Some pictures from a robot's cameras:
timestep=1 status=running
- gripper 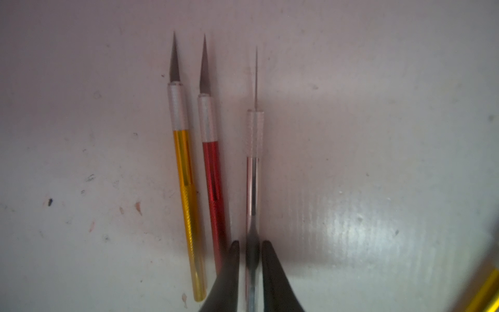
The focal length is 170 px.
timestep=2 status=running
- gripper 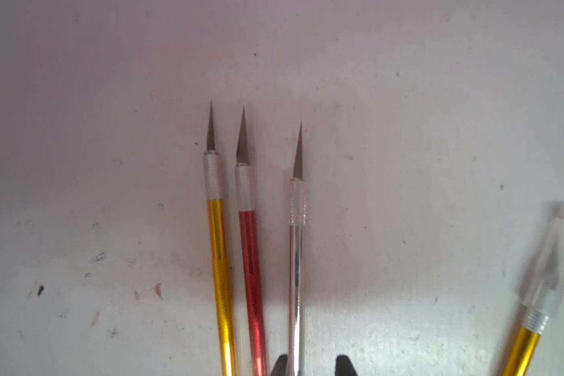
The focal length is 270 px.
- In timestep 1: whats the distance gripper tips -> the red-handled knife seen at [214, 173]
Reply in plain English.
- 4.5 cm from the fingertips.
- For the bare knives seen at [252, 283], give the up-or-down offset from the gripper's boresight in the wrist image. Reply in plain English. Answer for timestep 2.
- I'd say 0.4 cm up.
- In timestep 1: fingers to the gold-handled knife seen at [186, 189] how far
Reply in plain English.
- Approximately 4.7 cm.
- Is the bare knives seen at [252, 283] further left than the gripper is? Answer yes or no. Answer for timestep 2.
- yes
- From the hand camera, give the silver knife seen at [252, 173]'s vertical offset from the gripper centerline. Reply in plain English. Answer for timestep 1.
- Shift 4.0 cm up to line up.
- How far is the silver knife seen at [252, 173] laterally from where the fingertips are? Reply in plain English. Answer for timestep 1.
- Estimate: 0.1 cm to the right.
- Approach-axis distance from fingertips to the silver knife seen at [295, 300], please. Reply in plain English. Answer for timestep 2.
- Close to 4.0 cm.
